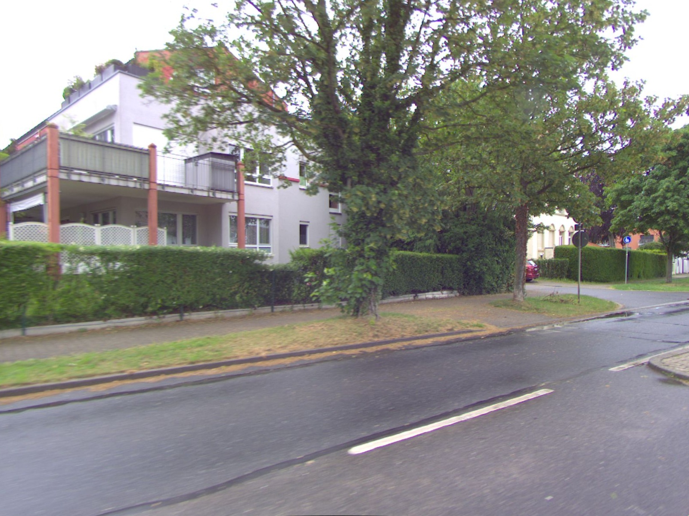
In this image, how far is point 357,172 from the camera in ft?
30.5

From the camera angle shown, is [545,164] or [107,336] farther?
[545,164]

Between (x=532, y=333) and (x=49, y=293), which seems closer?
(x=49, y=293)

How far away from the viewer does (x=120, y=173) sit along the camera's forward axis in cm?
1231

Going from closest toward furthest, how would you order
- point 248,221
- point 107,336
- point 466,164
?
point 107,336 → point 466,164 → point 248,221

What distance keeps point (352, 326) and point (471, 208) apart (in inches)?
488

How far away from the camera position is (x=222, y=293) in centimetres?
1077

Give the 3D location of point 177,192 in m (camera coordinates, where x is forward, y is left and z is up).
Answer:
(14.65, 5.81, 2.17)

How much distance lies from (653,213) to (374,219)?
25.4 meters

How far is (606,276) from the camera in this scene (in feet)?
101

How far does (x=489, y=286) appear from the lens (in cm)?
1951

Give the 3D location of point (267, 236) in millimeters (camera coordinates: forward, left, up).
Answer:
(17957, 3266, 882)

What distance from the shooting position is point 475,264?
18.1 meters

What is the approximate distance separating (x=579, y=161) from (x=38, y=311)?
15.1 meters

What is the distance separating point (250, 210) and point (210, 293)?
23.6 feet

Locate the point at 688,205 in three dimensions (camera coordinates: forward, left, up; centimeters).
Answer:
(2573, -2068, 305)

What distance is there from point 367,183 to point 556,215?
40.6 metres

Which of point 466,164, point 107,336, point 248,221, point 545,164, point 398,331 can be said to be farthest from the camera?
point 248,221

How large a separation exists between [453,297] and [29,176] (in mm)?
14056

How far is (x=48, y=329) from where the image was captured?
812cm

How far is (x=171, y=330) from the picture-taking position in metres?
8.33

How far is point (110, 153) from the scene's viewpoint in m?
12.1
